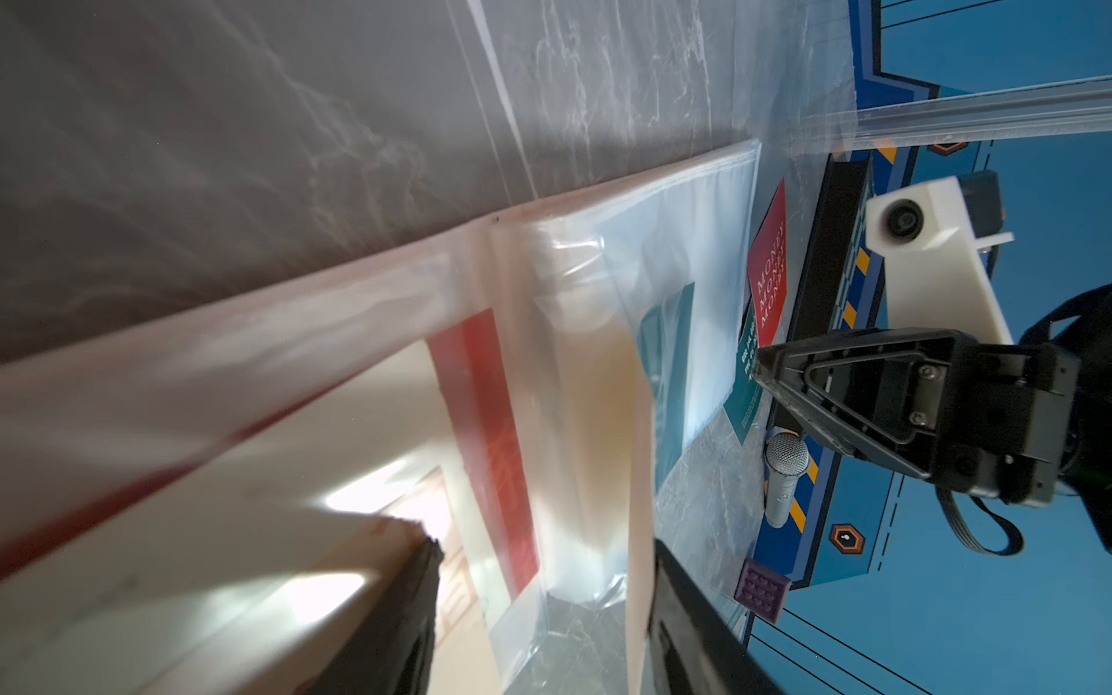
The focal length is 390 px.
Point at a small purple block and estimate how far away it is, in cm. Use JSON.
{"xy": [762, 587], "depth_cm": 54.3}
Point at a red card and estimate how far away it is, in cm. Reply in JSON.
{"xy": [770, 244], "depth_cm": 33.5}
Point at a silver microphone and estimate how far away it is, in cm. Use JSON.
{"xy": [785, 450], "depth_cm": 47.5}
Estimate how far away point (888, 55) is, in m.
0.498
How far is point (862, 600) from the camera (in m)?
0.598
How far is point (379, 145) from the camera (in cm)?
8.5
